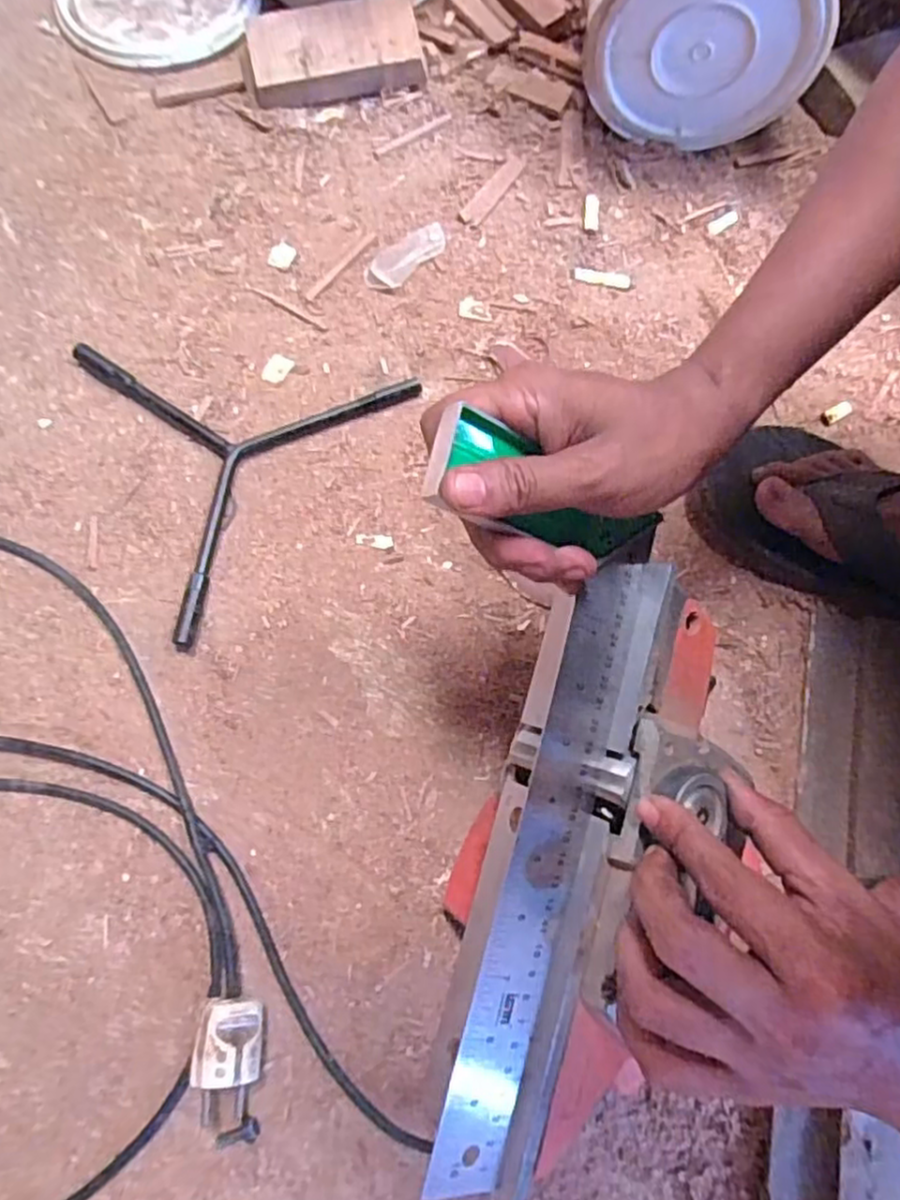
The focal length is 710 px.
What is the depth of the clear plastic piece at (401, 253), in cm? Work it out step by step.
Endpoints: (369, 285), (441, 226)
Real size ≈ 7.4 cm
Size in the image = √((441 - 369)² + (285 - 226)²) = 93 px
Depth = focal length × real size / size in the image = 710 × 7.4 / 93 = 56.5 cm
